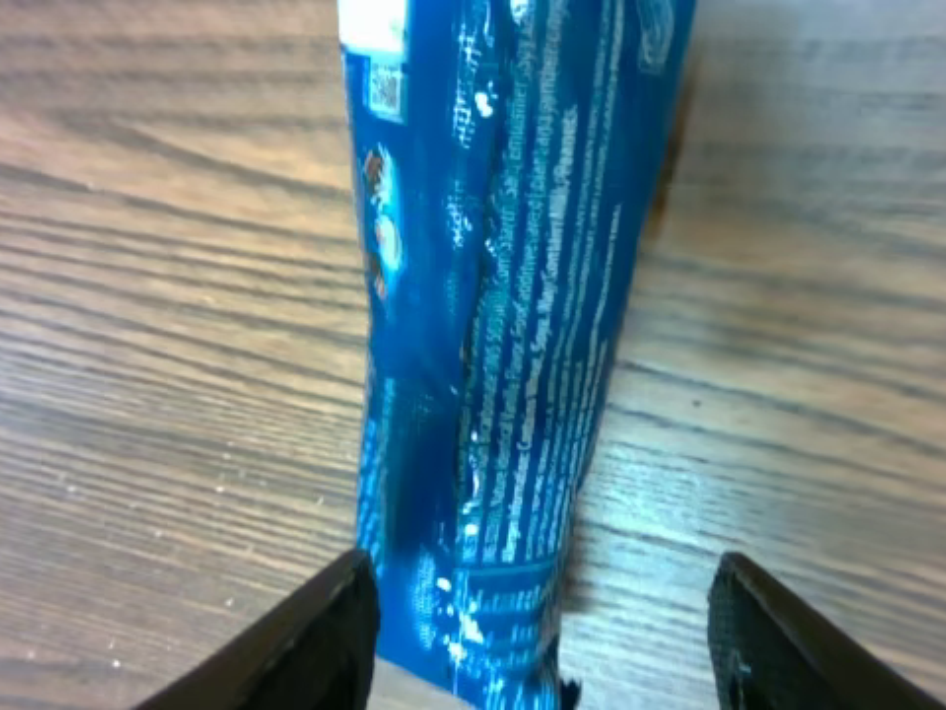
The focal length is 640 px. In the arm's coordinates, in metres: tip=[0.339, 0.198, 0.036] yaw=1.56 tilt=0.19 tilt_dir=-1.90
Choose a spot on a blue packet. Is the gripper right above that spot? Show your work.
Blue packet: at (513, 91)
Going straight down, the gripper lands at: (550, 543)
Error right in the picture ≈ -0.005 m
Error up in the picture ≈ 0.068 m
Picture right, in the arm's axes = (cos(yaw), sin(yaw)) = (cos(1.56), sin(1.56)) = (0.011, 1.000)
Picture up, in the arm's axes = (-sin(yaw), cos(yaw)) = (-1.000, 0.011)
Move = error right × picture right + error up × picture up = -0.005 × (0.011, 1.000) + 0.068 × (-1.000, 0.011) = (-0.068, -0.004) m
New position = tip + move = (0.339, 0.198) + (-0.068, -0.004) = (0.271, 0.194) m
Distance to move = √((-0.068)² + (-0.004)²) = 0.068 m
Lined up (within 0.02 m)? 0.068 ≥ 0.02, so no
